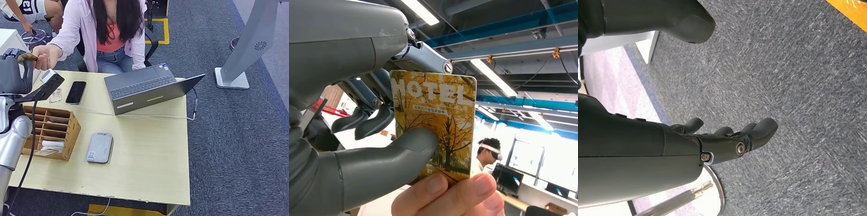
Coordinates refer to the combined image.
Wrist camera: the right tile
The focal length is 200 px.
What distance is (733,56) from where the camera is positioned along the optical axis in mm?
710

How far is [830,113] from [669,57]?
82.1 cm

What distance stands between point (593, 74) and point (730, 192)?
222.8cm

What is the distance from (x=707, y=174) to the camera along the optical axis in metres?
0.94

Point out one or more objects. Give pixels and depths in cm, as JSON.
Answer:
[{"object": "floor", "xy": [818, 90], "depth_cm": 51.5}]

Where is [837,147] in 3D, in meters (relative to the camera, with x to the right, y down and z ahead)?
(0.300, 0.103, 0.505)

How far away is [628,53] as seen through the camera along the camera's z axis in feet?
4.60

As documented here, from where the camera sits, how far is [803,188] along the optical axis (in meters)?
0.59

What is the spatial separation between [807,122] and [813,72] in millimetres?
140

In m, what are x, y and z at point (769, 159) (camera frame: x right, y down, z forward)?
(0.164, 0.181, 0.674)

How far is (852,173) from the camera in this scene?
1.606 ft

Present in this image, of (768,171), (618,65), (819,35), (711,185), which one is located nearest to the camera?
(819,35)

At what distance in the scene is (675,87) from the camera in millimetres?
1041

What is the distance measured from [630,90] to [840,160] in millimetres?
1460

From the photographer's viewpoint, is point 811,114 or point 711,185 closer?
point 811,114

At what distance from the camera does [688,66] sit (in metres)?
0.92

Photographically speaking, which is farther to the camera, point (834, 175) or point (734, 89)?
point (734, 89)

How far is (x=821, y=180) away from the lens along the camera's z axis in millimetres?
551
